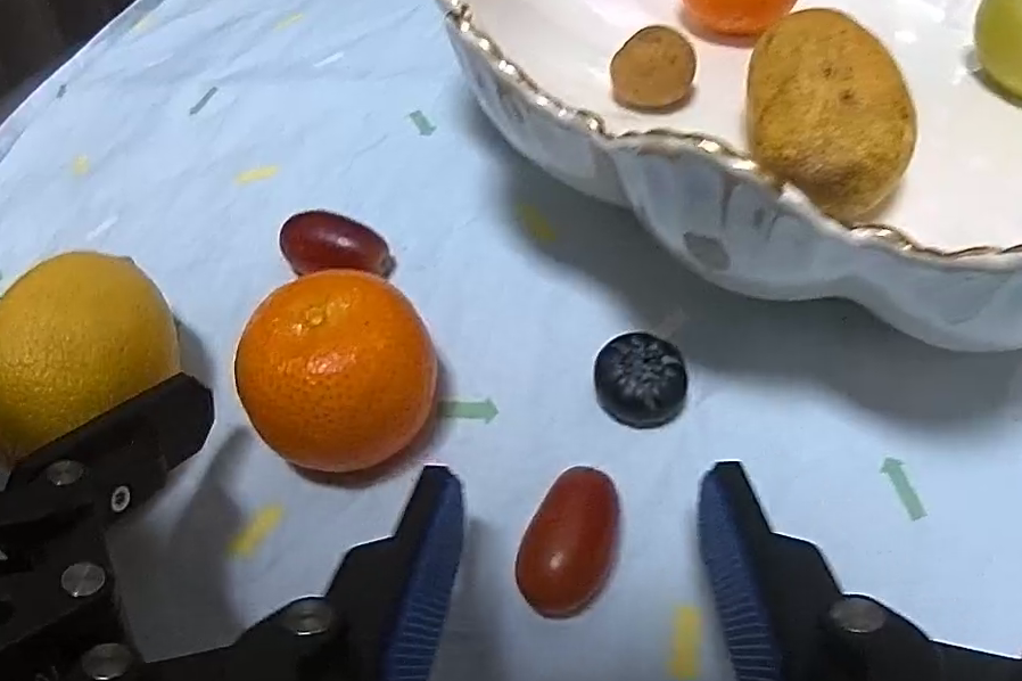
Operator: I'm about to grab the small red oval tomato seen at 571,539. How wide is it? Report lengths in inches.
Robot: 0.7 in
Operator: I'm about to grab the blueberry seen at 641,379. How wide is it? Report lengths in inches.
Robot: 0.8 in
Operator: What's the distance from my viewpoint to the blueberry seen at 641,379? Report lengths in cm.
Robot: 15.2 cm
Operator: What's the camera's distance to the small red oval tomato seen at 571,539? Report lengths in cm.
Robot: 12.6 cm
